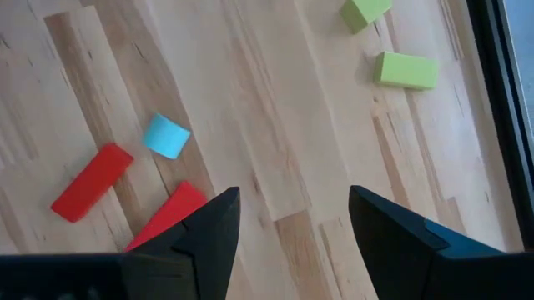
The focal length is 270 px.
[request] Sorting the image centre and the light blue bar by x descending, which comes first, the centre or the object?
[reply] the centre
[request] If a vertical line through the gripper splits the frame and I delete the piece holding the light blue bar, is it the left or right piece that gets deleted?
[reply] left
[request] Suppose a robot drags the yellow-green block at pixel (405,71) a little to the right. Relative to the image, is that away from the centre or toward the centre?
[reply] away from the centre
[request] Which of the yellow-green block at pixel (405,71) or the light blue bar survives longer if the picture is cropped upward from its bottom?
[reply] the yellow-green block
